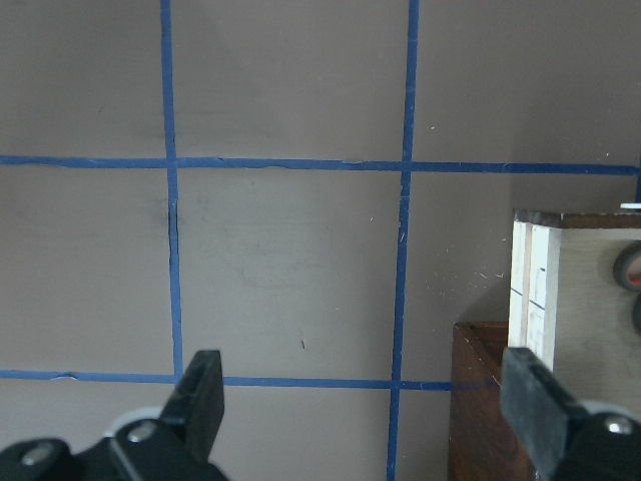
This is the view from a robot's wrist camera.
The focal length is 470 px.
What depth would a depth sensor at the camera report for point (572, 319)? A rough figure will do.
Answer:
Around 364mm
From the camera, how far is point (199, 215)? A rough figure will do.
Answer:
Around 481mm
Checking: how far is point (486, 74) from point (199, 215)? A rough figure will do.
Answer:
Around 317mm
